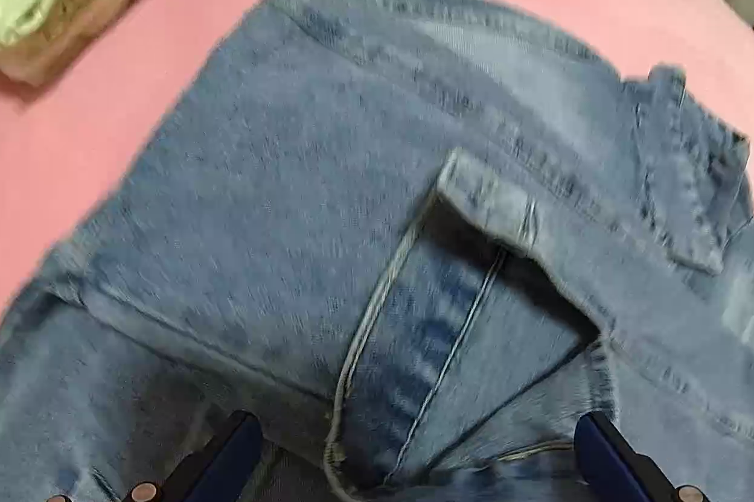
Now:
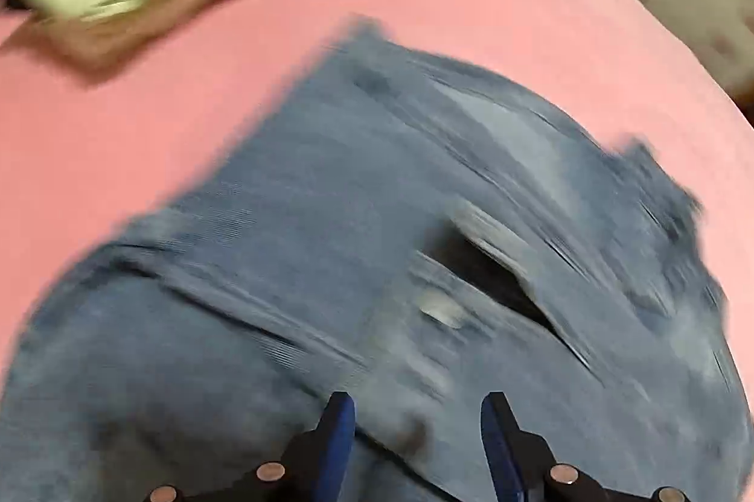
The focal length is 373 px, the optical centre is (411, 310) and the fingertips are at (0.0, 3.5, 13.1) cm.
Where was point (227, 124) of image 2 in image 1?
[156, 113]
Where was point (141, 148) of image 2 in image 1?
[68, 158]
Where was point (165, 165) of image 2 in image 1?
[96, 173]
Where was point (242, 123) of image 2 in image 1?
[168, 107]
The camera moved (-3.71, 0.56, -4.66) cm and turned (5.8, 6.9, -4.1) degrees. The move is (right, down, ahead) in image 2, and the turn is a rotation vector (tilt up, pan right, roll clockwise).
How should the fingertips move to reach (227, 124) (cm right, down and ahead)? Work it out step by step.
Match in image 1: (156, 113)
Lens distortion: too large to triangulate
Estimated depth ≈ 17.7 cm
Right of the camera ≈ -10.7 cm
Down from the camera ≈ -10.8 cm
From the fingertips = (right, down, depth) - fingertips = (-10.7, -10.8, 17.7) - (0.0, 3.5, 13.1) = (-10.7, -14.3, 4.6) cm
Between the fingers? no
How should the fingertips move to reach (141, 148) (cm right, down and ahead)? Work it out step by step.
Match in image 1: (68, 158)
Lens distortion: too large to triangulate
Estimated depth ≈ 15.7 cm
Right of the camera ≈ -15.6 cm
Down from the camera ≈ -9.4 cm
From the fingertips = (right, down, depth) - fingertips = (-15.6, -9.4, 15.7) - (0.0, 3.5, 13.1) = (-15.6, -12.9, 2.6) cm
Between the fingers? no
